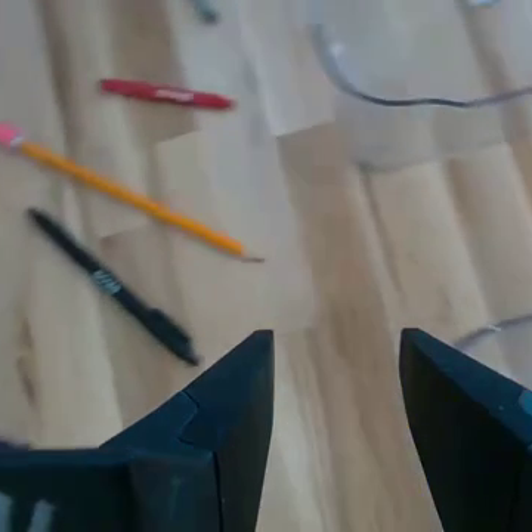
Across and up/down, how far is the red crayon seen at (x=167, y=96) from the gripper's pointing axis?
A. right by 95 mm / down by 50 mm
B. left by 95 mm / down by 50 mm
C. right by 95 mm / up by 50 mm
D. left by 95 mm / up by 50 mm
D.

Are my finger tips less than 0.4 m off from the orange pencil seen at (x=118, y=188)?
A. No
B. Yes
B.

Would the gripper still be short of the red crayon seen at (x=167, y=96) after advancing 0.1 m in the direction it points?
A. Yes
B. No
A.

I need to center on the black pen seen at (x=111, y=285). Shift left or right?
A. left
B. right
A.

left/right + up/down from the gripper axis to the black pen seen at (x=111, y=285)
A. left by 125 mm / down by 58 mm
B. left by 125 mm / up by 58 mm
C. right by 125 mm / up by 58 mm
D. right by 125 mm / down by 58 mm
A.

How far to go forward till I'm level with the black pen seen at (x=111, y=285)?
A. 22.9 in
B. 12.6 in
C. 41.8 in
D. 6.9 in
D.

